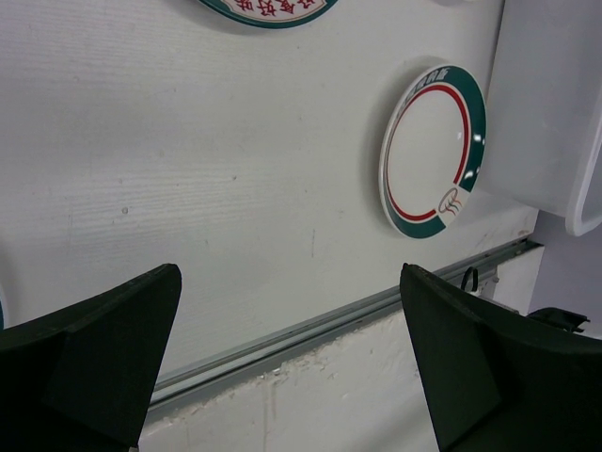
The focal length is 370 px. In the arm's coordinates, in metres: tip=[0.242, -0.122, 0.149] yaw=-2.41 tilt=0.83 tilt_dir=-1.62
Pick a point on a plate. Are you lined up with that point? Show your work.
Plate: pixel (434, 145)
Where the gripper would land if it went straight down: (166, 199)
Error right in the image ≈ 0.321 m
Error up in the image ≈ 0.017 m
Image right, in the arm's axes = (cos(yaw), sin(yaw)) = (cos(-2.41), sin(-2.41)) = (-0.744, -0.668)
Image up, in the arm's axes = (-sin(yaw), cos(yaw)) = (0.668, -0.744)
Move = error right × image right + error up × image up = 0.321 × (-0.744, -0.668) + 0.017 × (0.668, -0.744) = (-0.227, -0.227) m
New position = tip + move = (0.242, -0.122) + (-0.227, -0.227) = (0.015, -0.349) m
Distance to move = √((-0.227)² + (-0.227)²) = 0.321 m
Lined up (within 0.02 m)? 0.321 ≥ 0.02, so no
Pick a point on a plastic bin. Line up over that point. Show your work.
Plastic bin: pixel (544, 101)
Where the gripper would land if it went straight down: (166, 199)
Error right in the image ≈ 0.406 m
Error up in the image ≈ 0.067 m
Image right, in the arm's axes = (cos(yaw), sin(yaw)) = (cos(-2.41), sin(-2.41)) = (-0.744, -0.668)
Image up, in the arm's axes = (-sin(yaw), cos(yaw)) = (0.668, -0.744)
Move = error right × image right + error up × image up = 0.406 × (-0.744, -0.668) + 0.067 × (0.668, -0.744) = (-0.257, -0.321) m
New position = tip + move = (0.242, -0.122) + (-0.257, -0.321) = (-0.015, -0.443) m
Distance to move = √((-0.257)² + (-0.321)²) = 0.411 m
Already lined up (within 0.02 m)? 0.411 ≥ 0.02, so no
